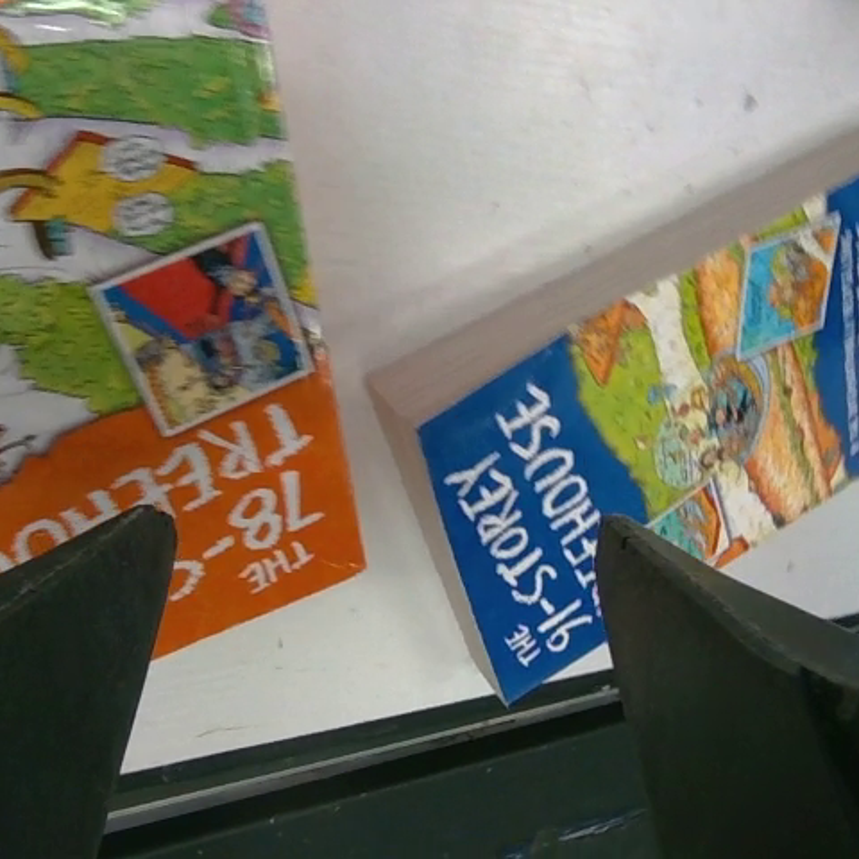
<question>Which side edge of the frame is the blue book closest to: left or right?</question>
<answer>right</answer>
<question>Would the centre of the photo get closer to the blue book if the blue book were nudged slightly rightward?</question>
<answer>no</answer>
